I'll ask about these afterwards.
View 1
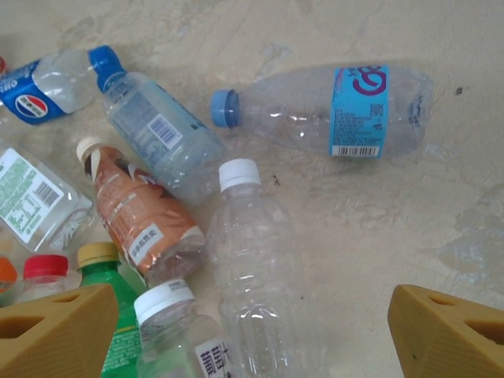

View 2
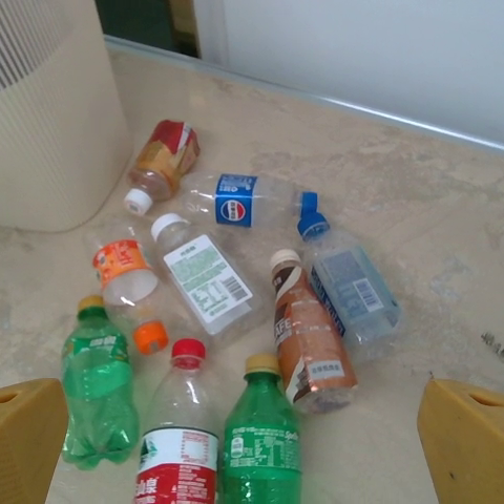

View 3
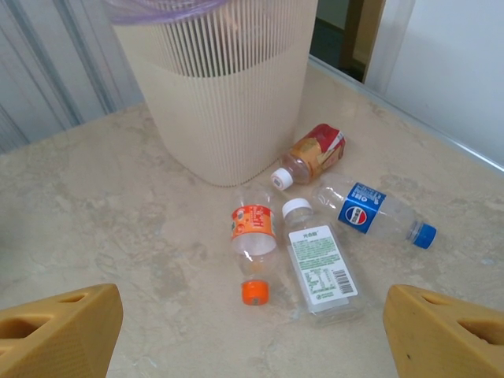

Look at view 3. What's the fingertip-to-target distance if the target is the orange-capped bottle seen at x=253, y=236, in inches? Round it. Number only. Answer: 11
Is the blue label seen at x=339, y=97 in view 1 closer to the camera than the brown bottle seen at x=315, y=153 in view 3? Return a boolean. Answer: true
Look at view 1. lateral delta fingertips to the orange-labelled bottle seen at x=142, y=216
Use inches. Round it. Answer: left 3
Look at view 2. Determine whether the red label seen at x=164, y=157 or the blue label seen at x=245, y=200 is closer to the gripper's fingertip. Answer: blue label
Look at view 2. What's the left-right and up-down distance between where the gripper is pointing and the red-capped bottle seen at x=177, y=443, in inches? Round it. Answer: left 2, down 8
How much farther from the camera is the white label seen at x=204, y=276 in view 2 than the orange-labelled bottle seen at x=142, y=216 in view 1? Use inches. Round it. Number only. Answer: 8
